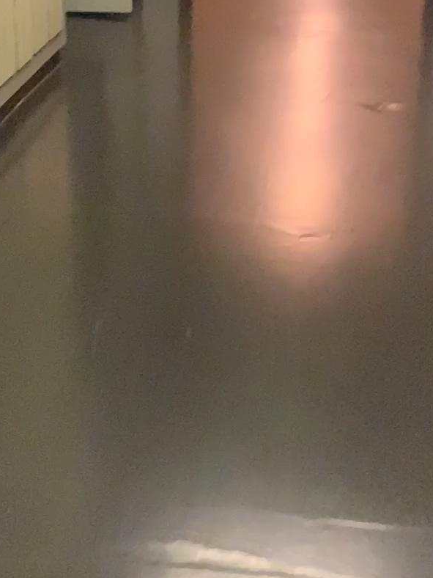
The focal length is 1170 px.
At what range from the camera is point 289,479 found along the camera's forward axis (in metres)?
2.51

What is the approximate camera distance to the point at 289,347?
304 centimetres

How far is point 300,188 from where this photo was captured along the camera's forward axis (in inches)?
163

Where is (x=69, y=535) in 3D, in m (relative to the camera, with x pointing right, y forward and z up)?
(-0.29, 2.32, -0.48)

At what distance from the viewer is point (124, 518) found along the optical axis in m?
2.37

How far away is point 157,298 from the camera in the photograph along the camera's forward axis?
10.8 feet

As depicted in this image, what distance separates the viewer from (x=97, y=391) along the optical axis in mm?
2824

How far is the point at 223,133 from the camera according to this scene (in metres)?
4.73

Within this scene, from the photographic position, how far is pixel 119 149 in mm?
4536

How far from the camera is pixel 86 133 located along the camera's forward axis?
4747 millimetres
